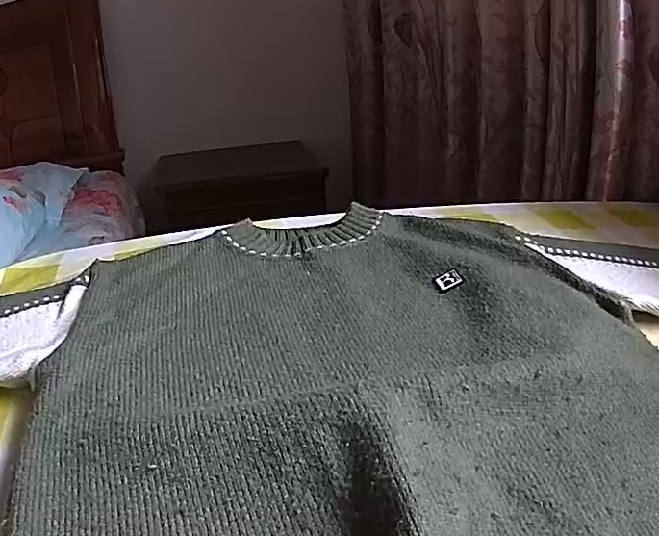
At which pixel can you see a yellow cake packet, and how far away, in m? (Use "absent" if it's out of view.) absent
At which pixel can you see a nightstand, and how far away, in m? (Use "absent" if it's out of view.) (242, 182), 1.62 m
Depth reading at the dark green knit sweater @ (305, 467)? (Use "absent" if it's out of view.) around 0.27 m
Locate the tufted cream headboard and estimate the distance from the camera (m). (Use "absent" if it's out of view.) absent
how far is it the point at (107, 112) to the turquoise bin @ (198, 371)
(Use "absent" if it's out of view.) absent
